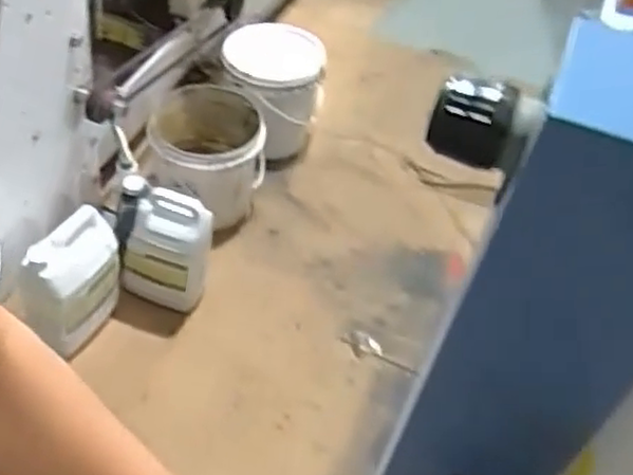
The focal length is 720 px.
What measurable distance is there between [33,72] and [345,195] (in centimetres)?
99.8

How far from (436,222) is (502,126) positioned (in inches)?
55.22

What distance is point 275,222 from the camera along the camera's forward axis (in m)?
1.814

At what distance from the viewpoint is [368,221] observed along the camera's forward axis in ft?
6.532

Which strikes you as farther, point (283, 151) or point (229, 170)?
point (283, 151)

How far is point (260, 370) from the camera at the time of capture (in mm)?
1534

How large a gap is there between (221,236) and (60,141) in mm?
502

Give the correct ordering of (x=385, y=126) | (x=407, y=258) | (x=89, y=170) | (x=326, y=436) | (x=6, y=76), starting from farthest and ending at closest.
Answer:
1. (x=385, y=126)
2. (x=407, y=258)
3. (x=89, y=170)
4. (x=326, y=436)
5. (x=6, y=76)

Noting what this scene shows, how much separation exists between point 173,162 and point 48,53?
1.369 ft

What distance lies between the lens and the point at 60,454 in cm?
39.2

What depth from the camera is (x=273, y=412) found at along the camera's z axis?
4.780ft

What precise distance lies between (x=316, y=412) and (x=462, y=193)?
2.414ft

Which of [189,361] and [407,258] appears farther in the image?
[407,258]

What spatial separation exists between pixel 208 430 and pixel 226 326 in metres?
0.234

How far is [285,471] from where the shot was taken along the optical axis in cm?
139.9

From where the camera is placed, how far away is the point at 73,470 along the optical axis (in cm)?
39.9

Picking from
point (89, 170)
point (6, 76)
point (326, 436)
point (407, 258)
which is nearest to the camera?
point (6, 76)

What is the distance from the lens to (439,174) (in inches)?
76.35

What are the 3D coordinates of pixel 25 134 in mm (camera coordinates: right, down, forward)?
(-564, -196, 1325)

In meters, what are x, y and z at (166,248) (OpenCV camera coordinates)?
(-0.306, 0.022, 1.450)

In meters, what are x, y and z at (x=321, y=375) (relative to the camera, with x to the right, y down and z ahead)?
(0.004, 0.278, 1.546)

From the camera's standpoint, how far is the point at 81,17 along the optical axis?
1306 mm

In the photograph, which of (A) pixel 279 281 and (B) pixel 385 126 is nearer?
(A) pixel 279 281
